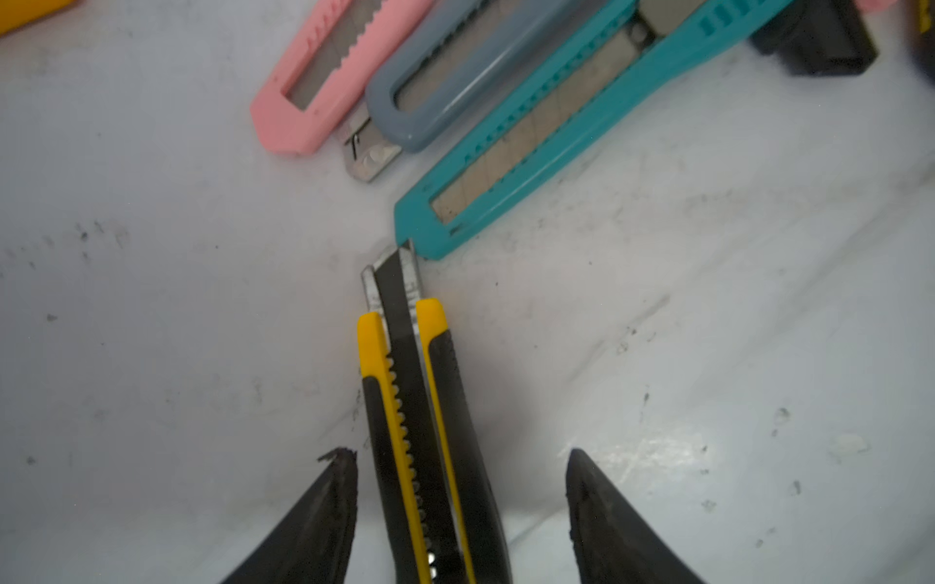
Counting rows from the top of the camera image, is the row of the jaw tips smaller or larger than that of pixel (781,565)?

Smaller

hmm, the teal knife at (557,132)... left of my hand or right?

right

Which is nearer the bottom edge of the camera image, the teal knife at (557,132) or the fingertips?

The fingertips

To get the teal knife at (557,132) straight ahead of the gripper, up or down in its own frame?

up

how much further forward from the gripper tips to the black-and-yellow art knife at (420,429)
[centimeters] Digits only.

0.9

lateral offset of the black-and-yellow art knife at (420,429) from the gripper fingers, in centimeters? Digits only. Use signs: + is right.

-1.3

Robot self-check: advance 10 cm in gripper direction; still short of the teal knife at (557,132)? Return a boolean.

False

